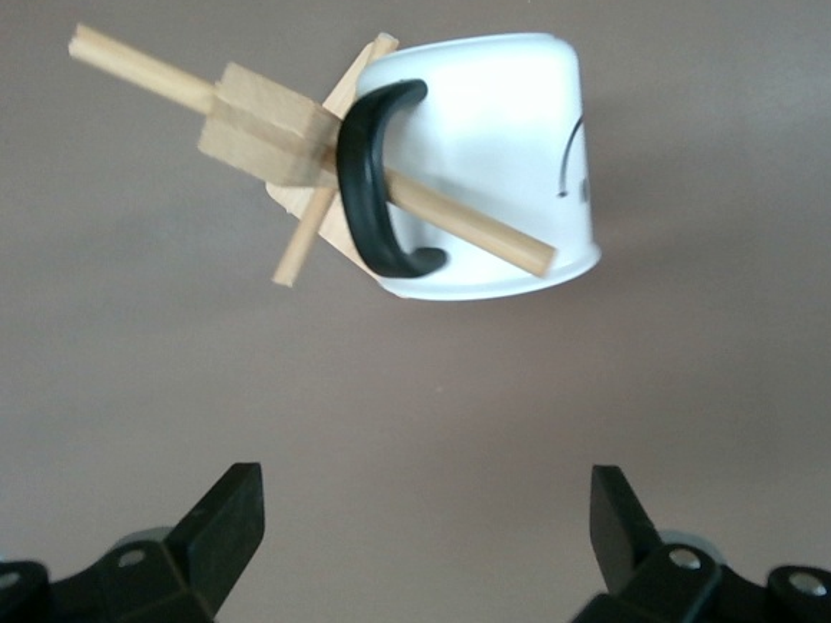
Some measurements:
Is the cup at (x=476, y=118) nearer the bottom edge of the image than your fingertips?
no
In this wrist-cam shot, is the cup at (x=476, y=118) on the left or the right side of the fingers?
right
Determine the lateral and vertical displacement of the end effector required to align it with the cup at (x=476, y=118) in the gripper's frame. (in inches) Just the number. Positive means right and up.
0.6, 4.5
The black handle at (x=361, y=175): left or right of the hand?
left
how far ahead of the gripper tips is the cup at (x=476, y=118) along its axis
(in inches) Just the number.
1.2
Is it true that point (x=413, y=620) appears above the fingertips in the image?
no
